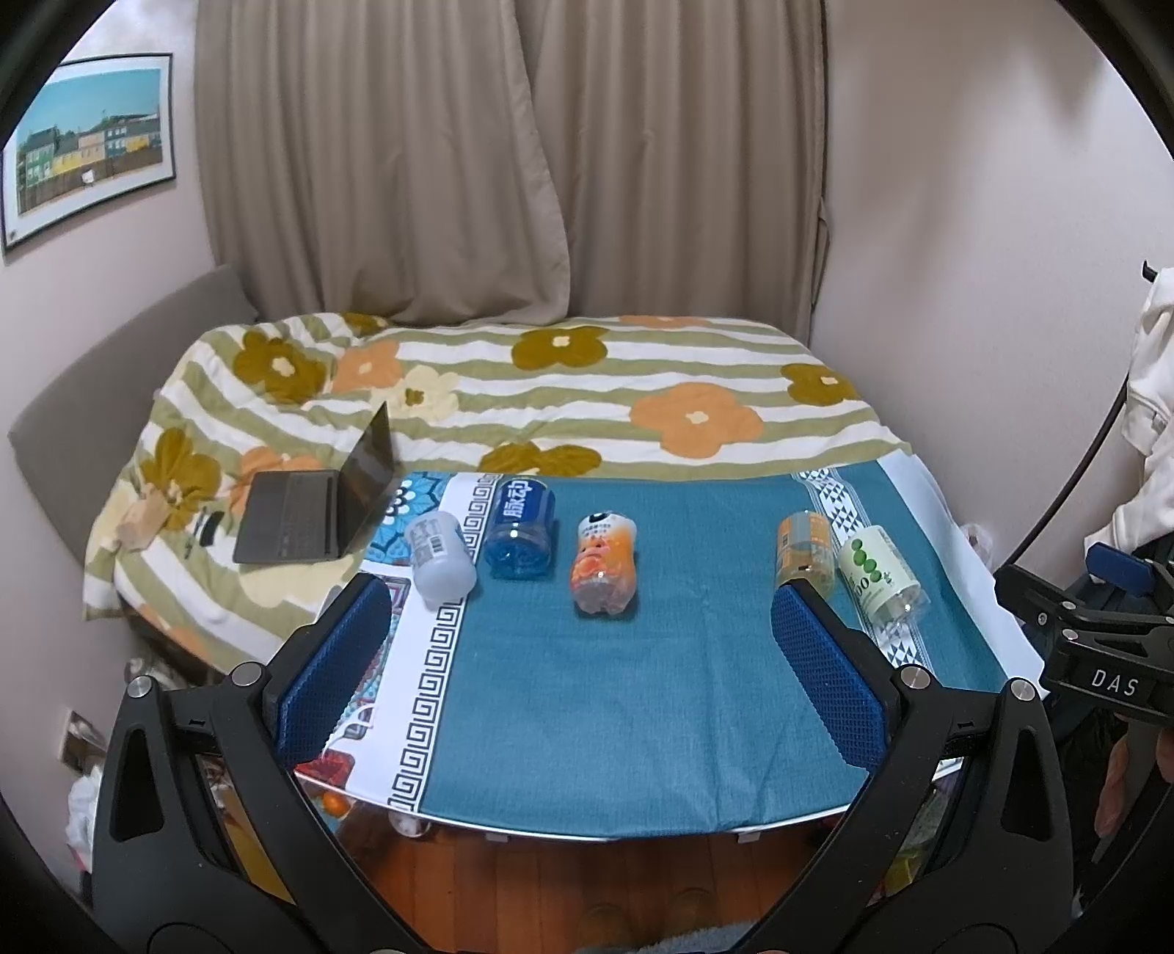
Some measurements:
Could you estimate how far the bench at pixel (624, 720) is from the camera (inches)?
12.3 inches

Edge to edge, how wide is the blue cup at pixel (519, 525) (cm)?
6.1 centimetres

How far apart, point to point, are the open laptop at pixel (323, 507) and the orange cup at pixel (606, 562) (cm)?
66.8 centimetres

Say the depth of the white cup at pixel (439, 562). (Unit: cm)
37.8 centimetres

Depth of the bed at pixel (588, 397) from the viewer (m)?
1.031 metres

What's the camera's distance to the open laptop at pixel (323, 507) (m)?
0.781 metres

